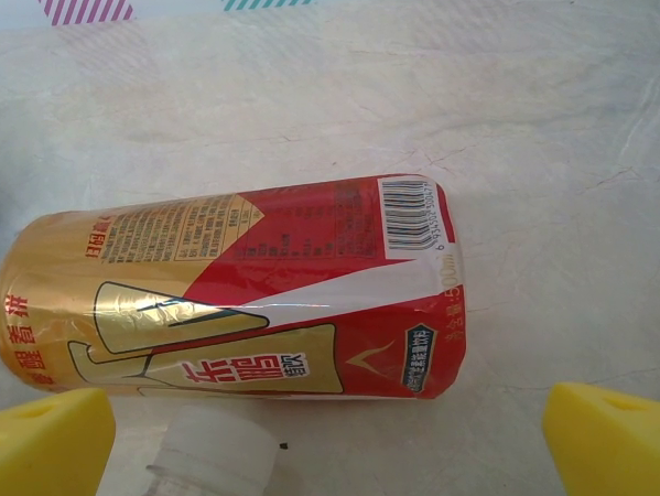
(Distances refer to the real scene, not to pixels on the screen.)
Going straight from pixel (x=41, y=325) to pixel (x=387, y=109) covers 8.6 inches.
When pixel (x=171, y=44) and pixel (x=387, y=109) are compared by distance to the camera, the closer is pixel (x=387, y=109).
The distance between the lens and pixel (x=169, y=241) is 5.0 inches.
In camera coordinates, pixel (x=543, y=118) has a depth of 10.0 inches.
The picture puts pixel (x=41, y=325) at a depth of 4.9 inches.
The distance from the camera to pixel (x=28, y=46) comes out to 14.8 inches.
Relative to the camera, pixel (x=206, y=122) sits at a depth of 11.0 inches.
